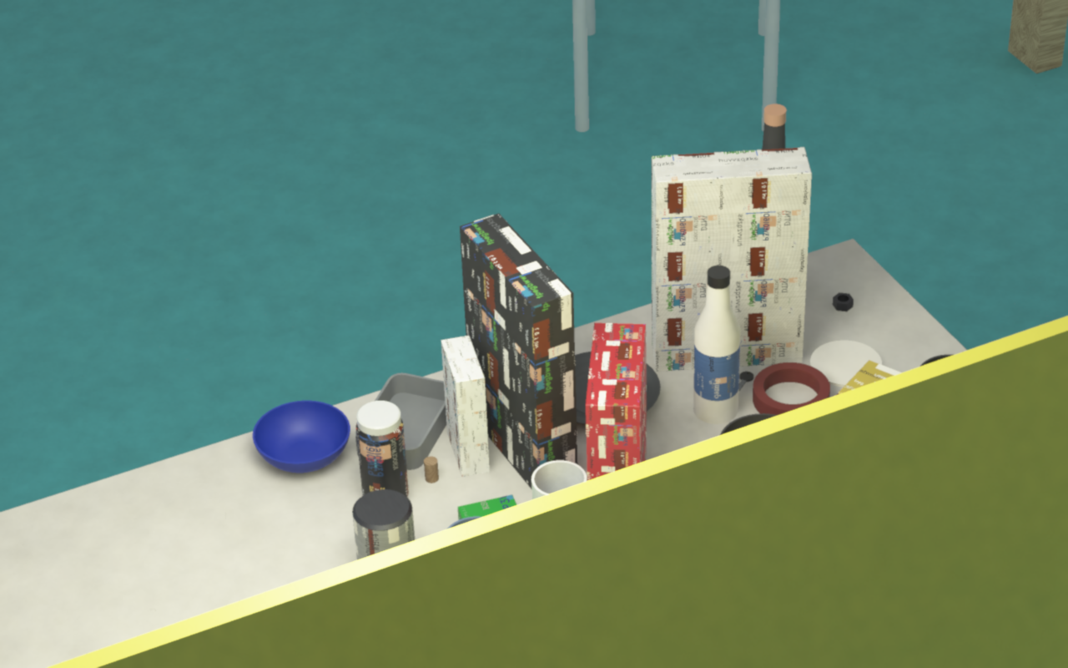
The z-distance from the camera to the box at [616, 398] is 2.95 metres.
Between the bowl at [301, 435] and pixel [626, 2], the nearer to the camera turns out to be the bowl at [301, 435].
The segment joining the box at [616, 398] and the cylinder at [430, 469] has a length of 0.32 metres.
